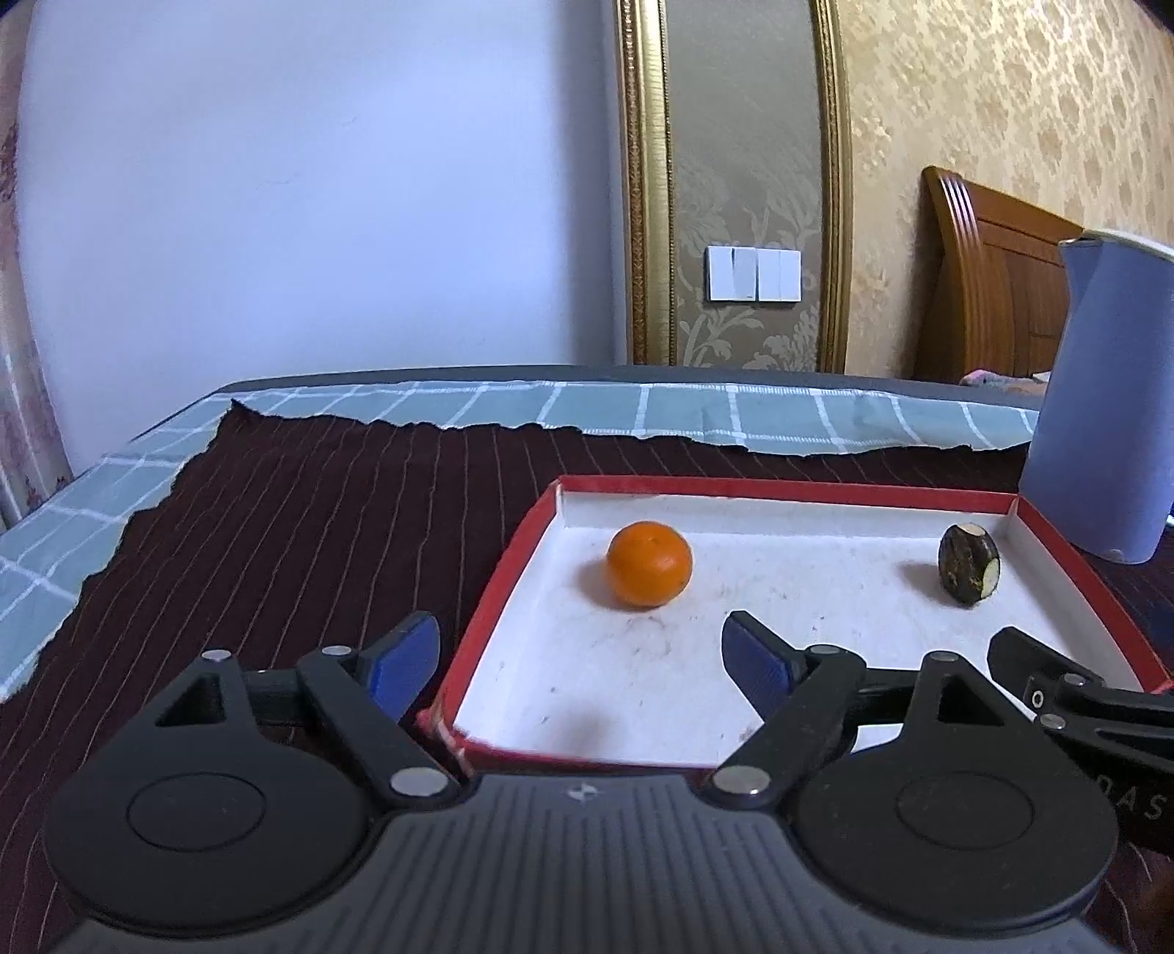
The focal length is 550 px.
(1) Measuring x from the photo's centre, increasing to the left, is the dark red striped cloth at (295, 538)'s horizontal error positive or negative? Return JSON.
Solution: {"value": "positive"}
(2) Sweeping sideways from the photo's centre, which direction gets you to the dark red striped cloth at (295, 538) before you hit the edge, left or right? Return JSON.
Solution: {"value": "left"}
